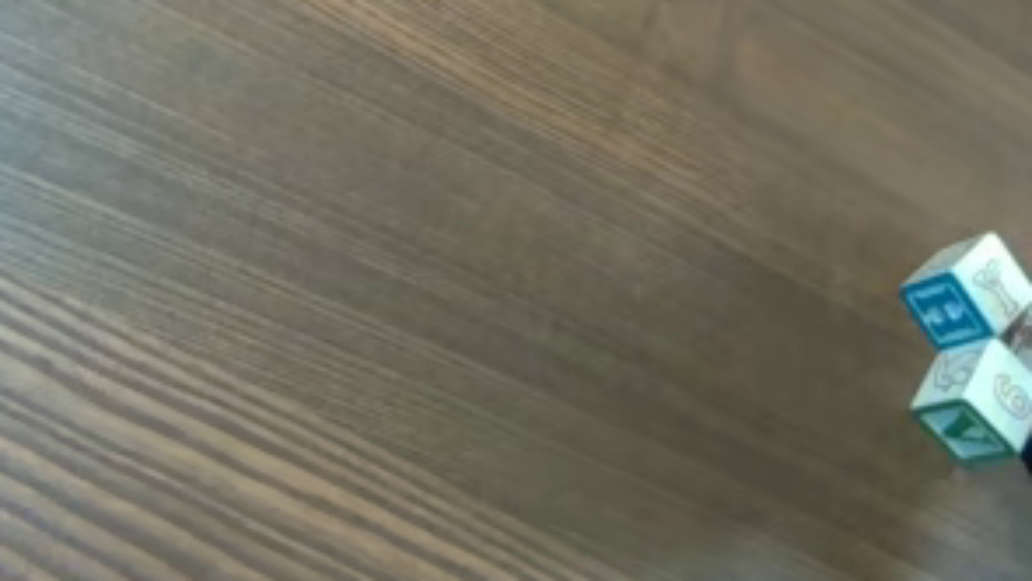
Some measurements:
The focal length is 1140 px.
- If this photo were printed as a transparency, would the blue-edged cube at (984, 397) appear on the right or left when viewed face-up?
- Right.
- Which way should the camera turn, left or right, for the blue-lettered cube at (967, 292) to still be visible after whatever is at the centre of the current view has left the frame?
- Right.
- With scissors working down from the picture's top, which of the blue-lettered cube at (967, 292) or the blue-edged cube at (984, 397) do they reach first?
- The blue-lettered cube.
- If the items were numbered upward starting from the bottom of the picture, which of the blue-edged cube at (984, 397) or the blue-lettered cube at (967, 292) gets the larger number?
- The blue-lettered cube.
